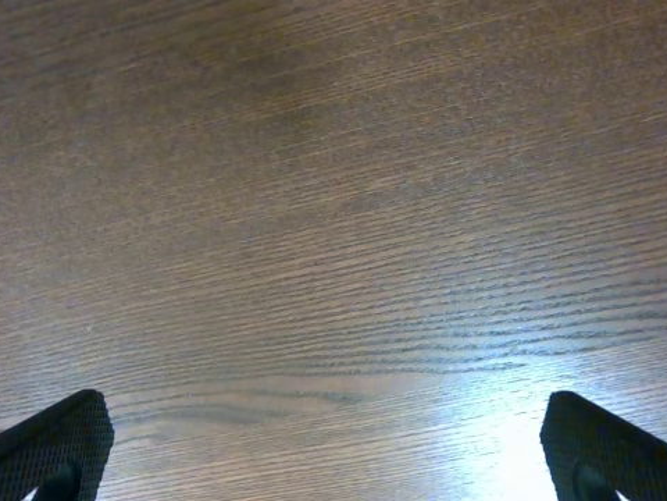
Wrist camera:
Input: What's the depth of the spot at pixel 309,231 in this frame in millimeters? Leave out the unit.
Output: 200
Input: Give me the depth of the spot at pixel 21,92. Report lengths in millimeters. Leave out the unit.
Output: 194
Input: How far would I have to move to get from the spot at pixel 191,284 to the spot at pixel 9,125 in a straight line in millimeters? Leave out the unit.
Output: 107
